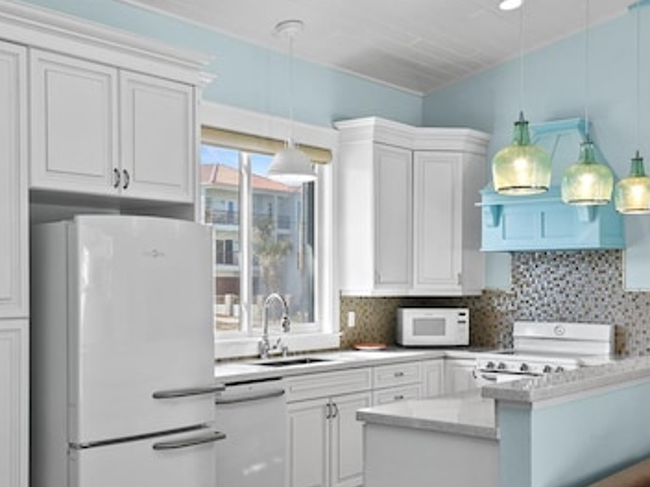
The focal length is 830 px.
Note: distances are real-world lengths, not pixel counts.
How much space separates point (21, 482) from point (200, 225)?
1292 mm

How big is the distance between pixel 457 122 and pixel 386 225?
122 centimetres

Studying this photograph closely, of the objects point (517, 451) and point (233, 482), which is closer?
point (517, 451)

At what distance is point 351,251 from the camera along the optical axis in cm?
567

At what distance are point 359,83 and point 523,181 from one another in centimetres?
316

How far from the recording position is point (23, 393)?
337cm

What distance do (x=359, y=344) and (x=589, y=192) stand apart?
2.66m

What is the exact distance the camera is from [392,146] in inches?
228

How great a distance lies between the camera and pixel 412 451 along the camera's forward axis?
2.84m

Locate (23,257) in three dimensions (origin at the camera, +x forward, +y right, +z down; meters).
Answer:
(3.41, -1.21, 0.06)

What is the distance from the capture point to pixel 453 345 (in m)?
5.99

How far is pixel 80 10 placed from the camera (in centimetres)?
424

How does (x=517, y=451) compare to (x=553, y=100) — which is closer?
(x=517, y=451)

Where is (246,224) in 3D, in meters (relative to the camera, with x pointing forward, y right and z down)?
(5.19, -0.48, -0.12)

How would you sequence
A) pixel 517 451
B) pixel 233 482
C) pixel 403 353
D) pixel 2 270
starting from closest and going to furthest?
1. pixel 517 451
2. pixel 2 270
3. pixel 233 482
4. pixel 403 353

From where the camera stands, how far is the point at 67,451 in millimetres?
3372

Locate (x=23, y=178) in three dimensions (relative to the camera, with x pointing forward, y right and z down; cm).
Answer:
(341, -120, -26)

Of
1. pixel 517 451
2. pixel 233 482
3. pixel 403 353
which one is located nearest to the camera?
pixel 517 451

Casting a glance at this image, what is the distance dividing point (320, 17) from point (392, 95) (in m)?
1.46

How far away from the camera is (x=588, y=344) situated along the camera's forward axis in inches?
216

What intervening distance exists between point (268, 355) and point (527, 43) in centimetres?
285

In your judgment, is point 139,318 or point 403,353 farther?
point 403,353

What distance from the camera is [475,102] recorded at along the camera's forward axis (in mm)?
6299
